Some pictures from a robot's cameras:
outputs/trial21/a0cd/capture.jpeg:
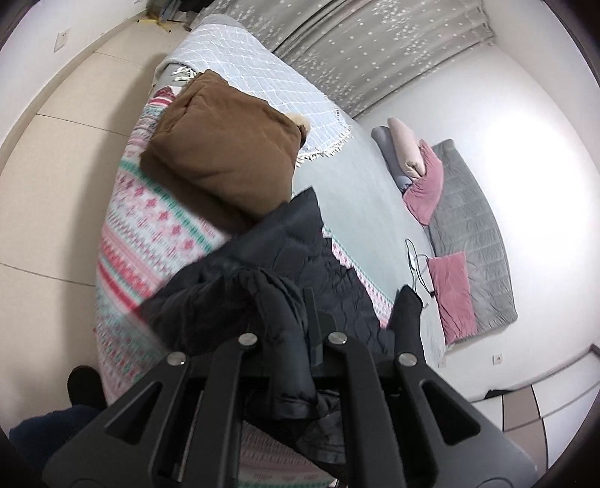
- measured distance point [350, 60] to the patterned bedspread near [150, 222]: 233.6 centimetres
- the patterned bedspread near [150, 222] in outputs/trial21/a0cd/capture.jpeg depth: 26.7 centimetres
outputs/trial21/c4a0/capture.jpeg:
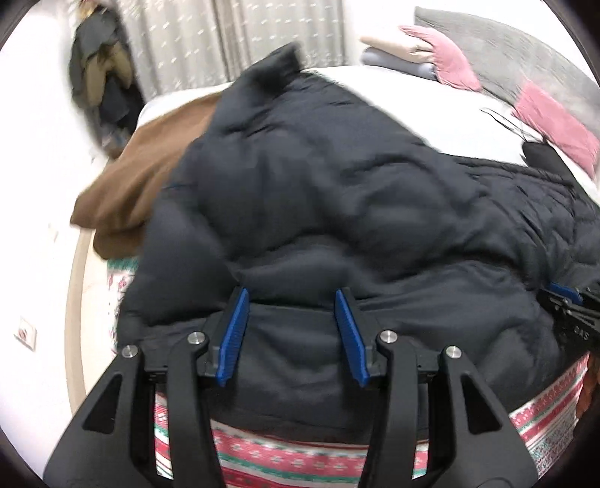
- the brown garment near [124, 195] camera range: 16.8 centimetres
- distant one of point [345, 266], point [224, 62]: Point [224, 62]
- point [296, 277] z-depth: 11.1 centimetres
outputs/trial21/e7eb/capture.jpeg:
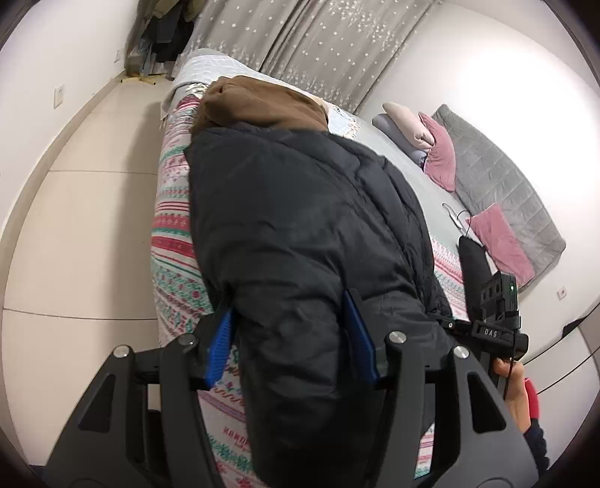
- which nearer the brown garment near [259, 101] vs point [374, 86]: The brown garment near [259, 101]
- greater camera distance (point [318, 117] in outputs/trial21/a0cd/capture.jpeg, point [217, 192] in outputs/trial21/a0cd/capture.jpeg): Point [318, 117] in outputs/trial21/a0cd/capture.jpeg
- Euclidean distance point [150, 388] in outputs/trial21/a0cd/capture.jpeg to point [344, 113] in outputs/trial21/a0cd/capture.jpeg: 160.8 centimetres
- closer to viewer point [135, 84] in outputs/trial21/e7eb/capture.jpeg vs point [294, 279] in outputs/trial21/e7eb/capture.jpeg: Point [294, 279] in outputs/trial21/e7eb/capture.jpeg
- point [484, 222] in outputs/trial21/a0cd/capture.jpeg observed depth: 142.9 centimetres
